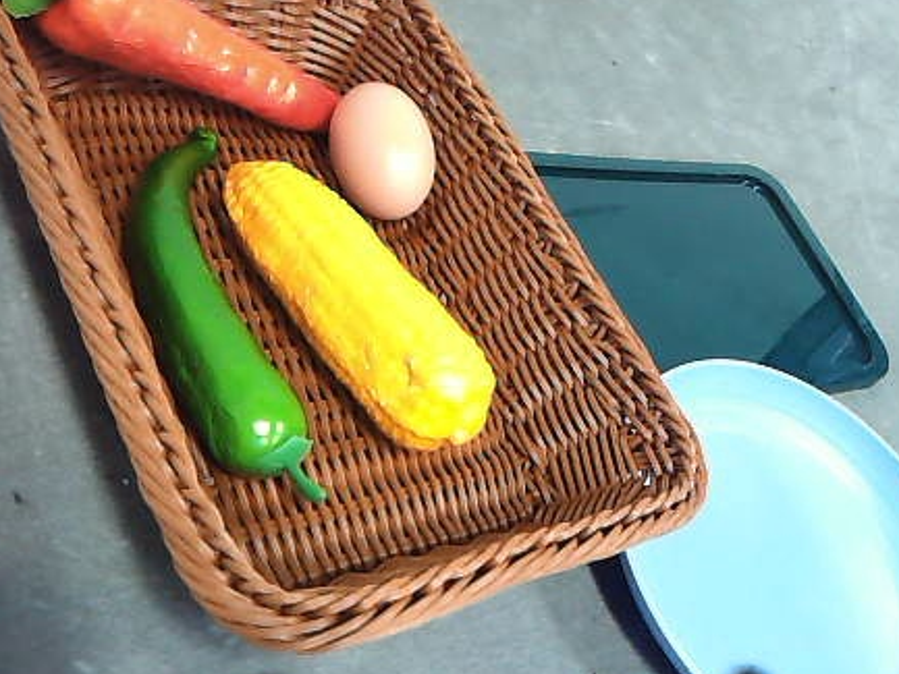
When the pink ball and the green pepper seen at (210, 343) are slid together sideways, which edge of the green pepper seen at (210, 343) makes contact, right or left? -> Right
If the pink ball were turned to face the carrot, would it be facing to the left or right in the photo? -> Left
Would the carrot be cut away before the middle if you cropped the photo bit by bit from its right side? -> No
If you index the photo as a matrix with rows counted from the top, does the green pepper seen at (210, 343) sit in an earlier row than the carrot? -> No
Working up from the photo's lower edge, would the pink ball be met later than the green pepper seen at (210, 343)? -> Yes
